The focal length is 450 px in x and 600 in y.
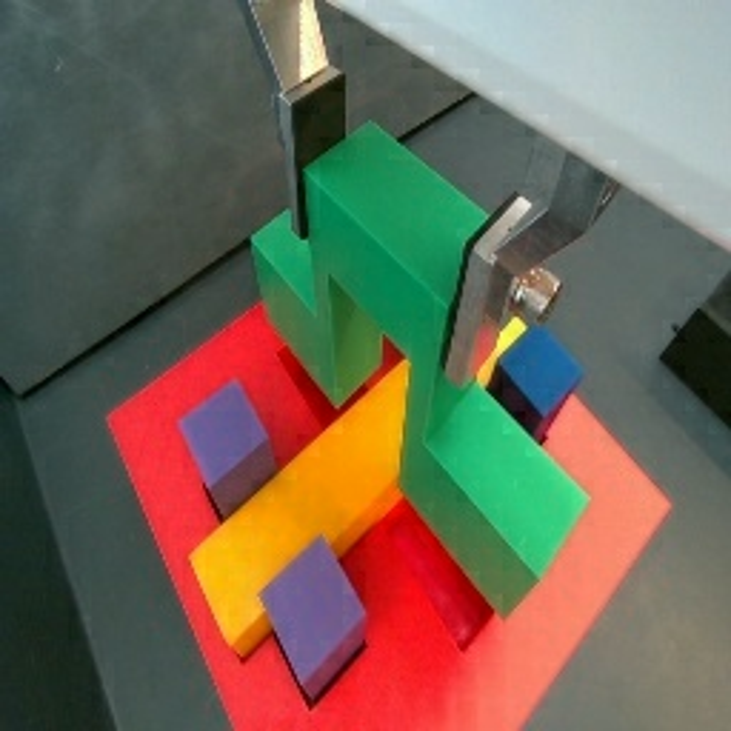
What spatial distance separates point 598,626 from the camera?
0.266 metres

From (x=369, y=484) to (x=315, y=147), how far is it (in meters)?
0.119

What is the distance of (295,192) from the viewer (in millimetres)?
159

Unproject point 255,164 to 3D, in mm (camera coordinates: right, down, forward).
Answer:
(-86, -131, 381)

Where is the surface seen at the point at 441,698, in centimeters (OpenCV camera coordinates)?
(3.9, 11.3, 20.3)

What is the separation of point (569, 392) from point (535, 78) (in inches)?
6.79

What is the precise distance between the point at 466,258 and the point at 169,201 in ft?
1.006

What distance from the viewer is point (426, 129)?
46.1cm

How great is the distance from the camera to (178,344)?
0.348 metres

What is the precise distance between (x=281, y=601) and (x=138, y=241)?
0.267 meters

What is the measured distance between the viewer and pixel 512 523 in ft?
0.519

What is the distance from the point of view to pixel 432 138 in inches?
17.96

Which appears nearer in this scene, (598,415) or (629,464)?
(629,464)

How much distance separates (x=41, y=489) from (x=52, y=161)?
0.566ft

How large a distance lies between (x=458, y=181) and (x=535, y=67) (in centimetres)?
38.6

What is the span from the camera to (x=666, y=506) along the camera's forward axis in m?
0.243

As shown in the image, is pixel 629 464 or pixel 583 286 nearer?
pixel 629 464

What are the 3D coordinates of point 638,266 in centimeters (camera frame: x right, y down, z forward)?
(24.6, -6.7, 38.7)

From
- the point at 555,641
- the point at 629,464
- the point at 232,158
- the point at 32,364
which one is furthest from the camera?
the point at 232,158

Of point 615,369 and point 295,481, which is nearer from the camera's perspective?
point 295,481

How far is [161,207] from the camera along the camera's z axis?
35.0 centimetres

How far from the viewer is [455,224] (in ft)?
0.461

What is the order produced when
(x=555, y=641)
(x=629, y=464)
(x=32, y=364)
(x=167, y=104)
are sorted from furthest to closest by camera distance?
(x=167, y=104), (x=32, y=364), (x=629, y=464), (x=555, y=641)
